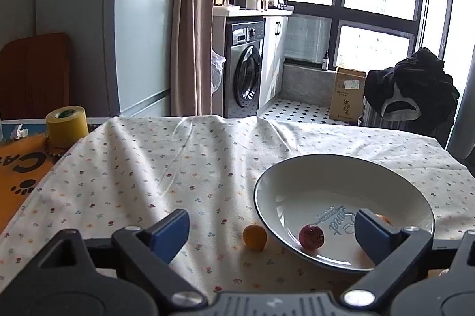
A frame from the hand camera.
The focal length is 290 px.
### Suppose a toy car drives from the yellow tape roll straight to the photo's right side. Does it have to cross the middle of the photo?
yes

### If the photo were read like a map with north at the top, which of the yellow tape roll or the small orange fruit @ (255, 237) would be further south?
the small orange fruit

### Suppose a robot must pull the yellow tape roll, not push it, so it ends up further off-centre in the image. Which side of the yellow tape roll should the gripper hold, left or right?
left

